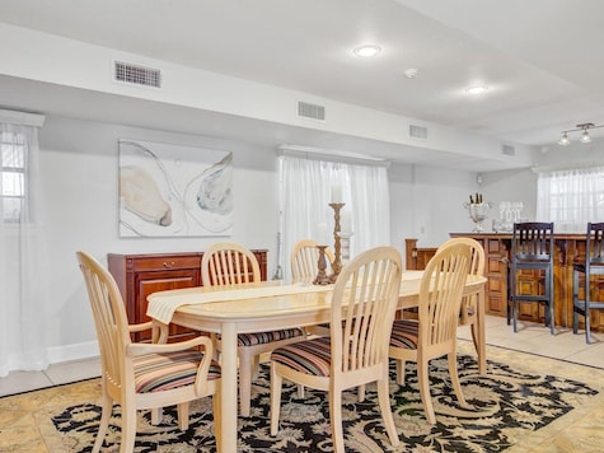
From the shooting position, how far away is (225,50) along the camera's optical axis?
3.17m

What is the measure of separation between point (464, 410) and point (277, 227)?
9.90ft

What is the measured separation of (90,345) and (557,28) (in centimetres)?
416

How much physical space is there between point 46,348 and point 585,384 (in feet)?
13.3

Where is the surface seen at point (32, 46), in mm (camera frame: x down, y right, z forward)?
(-1132, -1697, 2773)

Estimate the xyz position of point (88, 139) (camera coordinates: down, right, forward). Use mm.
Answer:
(-771, -1893, 3918)

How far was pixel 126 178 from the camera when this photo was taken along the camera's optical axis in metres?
4.09

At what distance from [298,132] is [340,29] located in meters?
1.64

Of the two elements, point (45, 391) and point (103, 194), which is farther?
point (103, 194)

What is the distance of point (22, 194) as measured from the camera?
3565 mm

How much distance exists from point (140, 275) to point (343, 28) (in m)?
2.47

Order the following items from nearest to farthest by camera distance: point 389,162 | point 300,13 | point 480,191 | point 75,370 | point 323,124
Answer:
point 300,13
point 75,370
point 323,124
point 389,162
point 480,191

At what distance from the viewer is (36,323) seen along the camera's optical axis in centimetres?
357

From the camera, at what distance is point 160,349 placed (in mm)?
1815

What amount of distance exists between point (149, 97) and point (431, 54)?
2.09 metres

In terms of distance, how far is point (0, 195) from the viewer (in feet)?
11.3

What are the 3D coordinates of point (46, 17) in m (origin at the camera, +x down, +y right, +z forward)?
(-1.24, -1.52, 2.62)

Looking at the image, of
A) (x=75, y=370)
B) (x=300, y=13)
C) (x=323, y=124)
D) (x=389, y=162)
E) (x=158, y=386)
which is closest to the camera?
(x=158, y=386)

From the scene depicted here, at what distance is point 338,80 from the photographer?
3882mm

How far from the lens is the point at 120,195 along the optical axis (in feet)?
13.3

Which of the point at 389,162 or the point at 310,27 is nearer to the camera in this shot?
the point at 310,27

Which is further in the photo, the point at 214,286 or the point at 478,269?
the point at 478,269

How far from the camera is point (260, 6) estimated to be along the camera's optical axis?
101 inches
